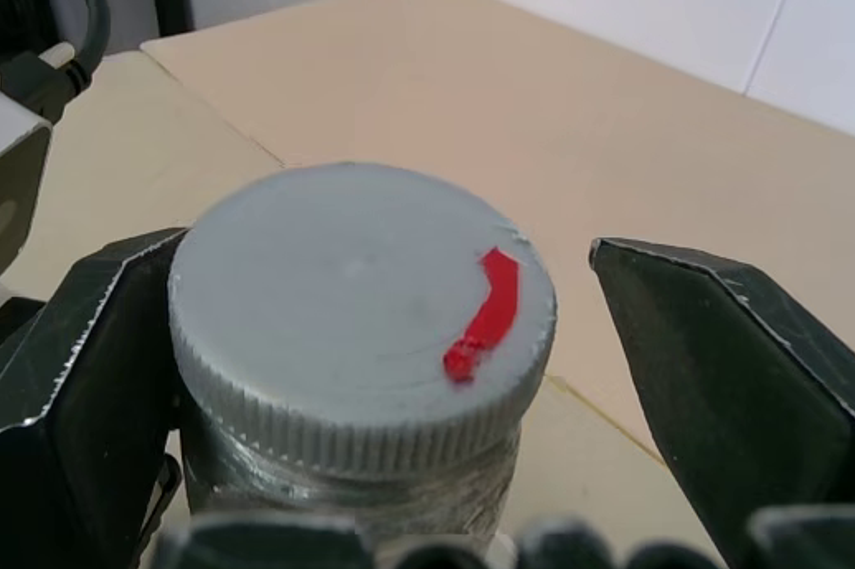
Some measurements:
The lid is roughly 4.4 centimetres across.
In this image, the depth of the lid is roughly 7.0 centimetres.
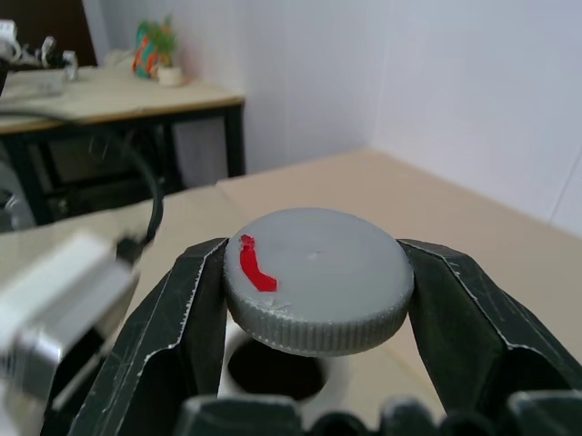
In this image, the depth of the lid is roughly 8.1 centimetres.
